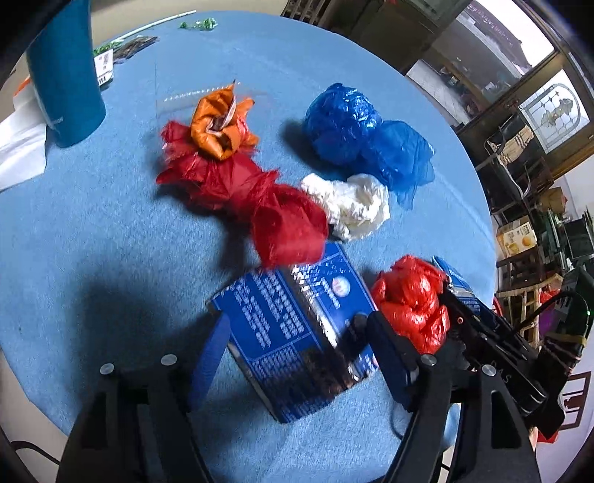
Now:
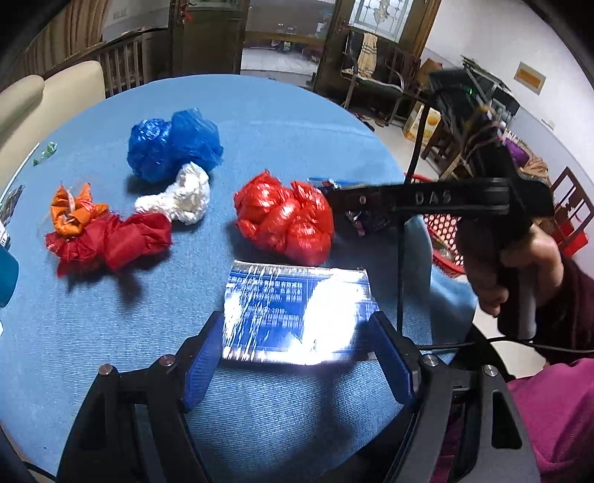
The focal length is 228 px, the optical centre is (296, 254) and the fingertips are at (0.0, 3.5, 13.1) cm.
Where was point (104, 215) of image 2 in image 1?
[249, 149]
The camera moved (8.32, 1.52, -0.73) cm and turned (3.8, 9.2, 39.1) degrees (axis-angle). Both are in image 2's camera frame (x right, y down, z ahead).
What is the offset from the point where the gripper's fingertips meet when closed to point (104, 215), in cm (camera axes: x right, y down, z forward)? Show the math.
In image 1: (249, 149)
Lens distortion: too large to triangulate
Estimated depth ~ 14.8 cm
Right of the camera ~ -17.2 cm
Down from the camera ~ -3.6 cm
From the fingertips = (right, down, depth) - fingertips = (-17.2, -3.6, 14.8) - (0.0, 3.5, 13.1) = (-17.2, -7.1, 1.7) cm
Between the fingers? no
